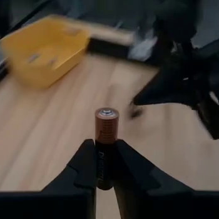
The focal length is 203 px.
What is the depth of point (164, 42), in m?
0.527
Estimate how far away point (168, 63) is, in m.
0.249
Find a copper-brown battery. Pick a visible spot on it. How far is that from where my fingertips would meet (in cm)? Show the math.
Where the fingertips would meet: at (103, 149), depth ≈ 11.0 cm
Copper-brown battery: at (106, 135), depth ≈ 9.4 cm
Ahead = object depth - fingertip depth = 9.4 - 11.0 = -1.6 cm
Right of the fingertips ≈ 0.0 cm
Down from the fingertips ≈ -0.9 cm
Distance = sqrt(ahead^2 + right^2 + down^2) = sqrt((-1.6)^2 + 0.0^2 + (-0.9)^2) = 1.8 cm
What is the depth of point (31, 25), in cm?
50.3
